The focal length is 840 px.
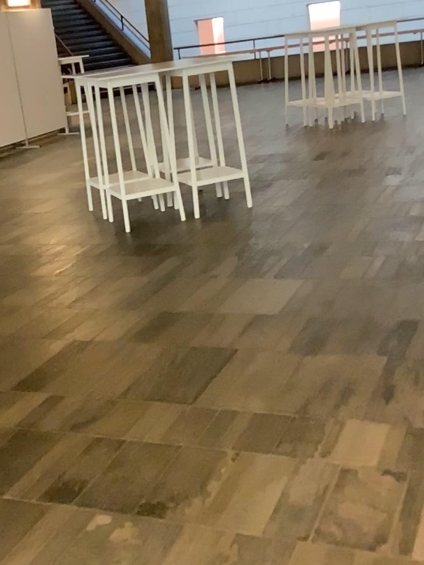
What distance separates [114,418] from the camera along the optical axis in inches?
131

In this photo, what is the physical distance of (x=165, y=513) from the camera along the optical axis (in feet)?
8.76

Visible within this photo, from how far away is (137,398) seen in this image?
3.49 m

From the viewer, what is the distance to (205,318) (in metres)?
4.32

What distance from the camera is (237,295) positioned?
15.2ft

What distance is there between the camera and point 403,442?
2963mm

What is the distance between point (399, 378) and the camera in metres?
3.46

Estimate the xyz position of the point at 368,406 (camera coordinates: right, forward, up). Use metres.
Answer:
(0.58, 3.25, -0.46)

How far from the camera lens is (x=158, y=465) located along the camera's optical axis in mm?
2956

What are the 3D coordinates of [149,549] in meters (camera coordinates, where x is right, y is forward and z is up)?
(-0.18, 2.50, -0.78)

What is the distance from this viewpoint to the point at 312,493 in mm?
2708
